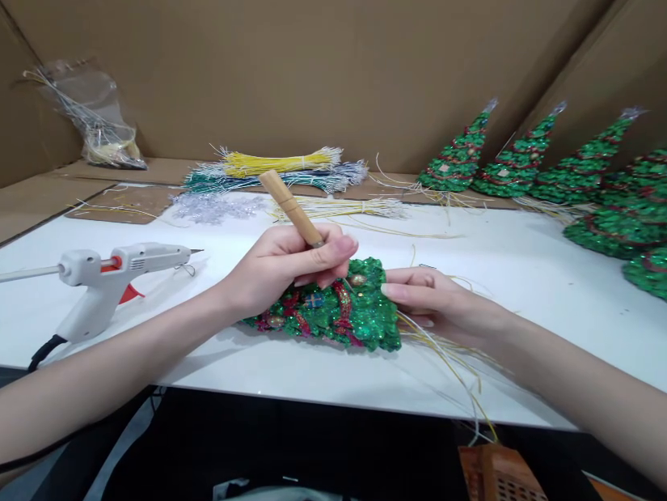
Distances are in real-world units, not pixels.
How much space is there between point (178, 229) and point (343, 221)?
0.846 ft

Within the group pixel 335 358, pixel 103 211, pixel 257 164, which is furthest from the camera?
pixel 257 164

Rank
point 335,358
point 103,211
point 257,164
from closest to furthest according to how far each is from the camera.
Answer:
point 335,358 → point 103,211 → point 257,164

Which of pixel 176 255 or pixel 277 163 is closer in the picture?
pixel 176 255

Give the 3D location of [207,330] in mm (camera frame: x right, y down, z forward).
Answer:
(-87, 72, 163)

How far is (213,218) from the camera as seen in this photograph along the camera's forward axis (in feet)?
1.252

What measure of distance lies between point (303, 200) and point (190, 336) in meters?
0.346

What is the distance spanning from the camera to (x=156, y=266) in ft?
0.740

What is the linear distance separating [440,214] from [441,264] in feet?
0.533

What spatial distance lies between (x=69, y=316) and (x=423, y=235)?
1.452 ft

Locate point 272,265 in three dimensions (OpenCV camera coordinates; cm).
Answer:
(-3.8, 1.2, 15.1)

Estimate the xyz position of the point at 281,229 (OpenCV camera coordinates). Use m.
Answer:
(-0.036, -0.019, 0.170)

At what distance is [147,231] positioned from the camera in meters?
0.329

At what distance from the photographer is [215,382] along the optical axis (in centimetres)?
19.5

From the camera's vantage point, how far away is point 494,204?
1.717 feet

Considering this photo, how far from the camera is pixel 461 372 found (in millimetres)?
240

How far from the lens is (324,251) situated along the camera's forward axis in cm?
16.3

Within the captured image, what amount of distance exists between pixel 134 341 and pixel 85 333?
0.102m

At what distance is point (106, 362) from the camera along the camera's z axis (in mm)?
143

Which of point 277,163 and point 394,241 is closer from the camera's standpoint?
point 394,241

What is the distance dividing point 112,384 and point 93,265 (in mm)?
112

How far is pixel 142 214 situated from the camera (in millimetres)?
362
